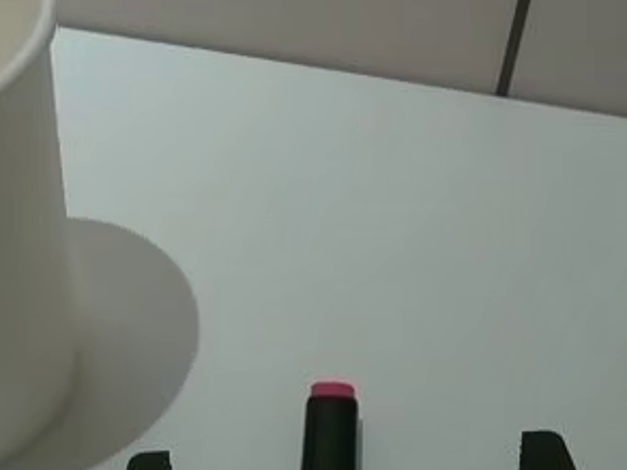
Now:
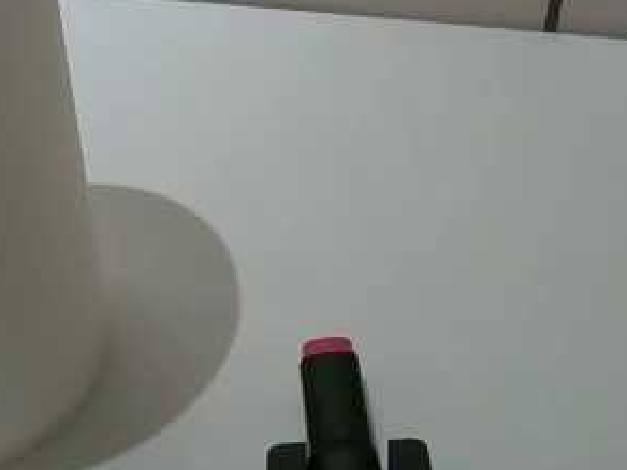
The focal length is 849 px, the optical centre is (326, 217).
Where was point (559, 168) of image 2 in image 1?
[494, 221]
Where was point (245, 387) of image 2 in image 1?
[201, 410]
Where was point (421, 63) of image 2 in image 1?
[378, 115]
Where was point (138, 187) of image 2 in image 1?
[112, 221]
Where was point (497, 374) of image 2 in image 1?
[424, 408]
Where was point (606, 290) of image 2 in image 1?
[526, 336]
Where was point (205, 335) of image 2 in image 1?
[166, 362]
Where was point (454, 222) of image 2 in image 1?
[396, 267]
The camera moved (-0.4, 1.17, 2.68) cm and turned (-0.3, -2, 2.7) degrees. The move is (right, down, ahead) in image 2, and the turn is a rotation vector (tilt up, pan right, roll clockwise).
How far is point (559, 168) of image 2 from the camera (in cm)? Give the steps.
In image 1: (494, 221)
Lens distortion: small
Without the rotation = (494, 221) rotated by (0.3, 2, -2.7) degrees = (525, 208)
Shift in y = 208 - 168 = 40 px
Pixels from centre = 208 - 217 = -9 px
Depth = (focal length * move down - pixels from centre * move ahead) / shift = (849 * 1.17 - (-9) * 2.68) / 40 = (993.33 - (-24.12)) / 40 = 1017.45 / 40 = 25.4 cm
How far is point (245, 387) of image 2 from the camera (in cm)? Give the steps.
In image 1: (201, 410)
Lens distortion: small
Without the rotation = (201, 410) rotated by (0.3, 2, -2.7) degrees = (240, 409)
Shift in y = 409 - 387 = 22 px
Pixels from centre = 409 - 217 = 192 px
Depth = (focal length * move down - pixels from centre * move ahead) / shift = (849 * 1.17 - 192 * 2.68) / 22 = (993.33 - 514.56) / 22 = 478.77 / 22 = 21.8 cm
